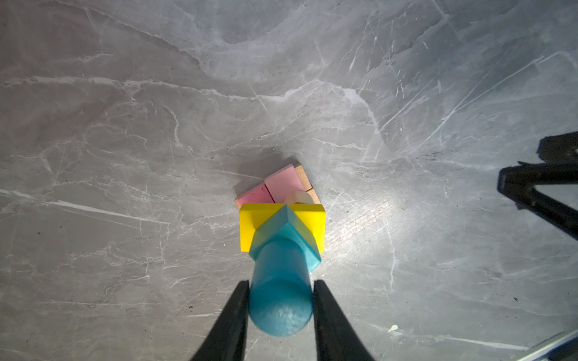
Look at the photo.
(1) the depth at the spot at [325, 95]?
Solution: 19.6 cm
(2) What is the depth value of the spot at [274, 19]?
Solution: 18.4 cm
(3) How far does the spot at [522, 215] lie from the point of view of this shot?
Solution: 21.7 cm
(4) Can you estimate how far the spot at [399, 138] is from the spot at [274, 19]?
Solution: 16.0 cm
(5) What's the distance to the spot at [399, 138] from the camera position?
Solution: 20.3 cm
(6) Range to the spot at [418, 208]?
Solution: 21.7 cm
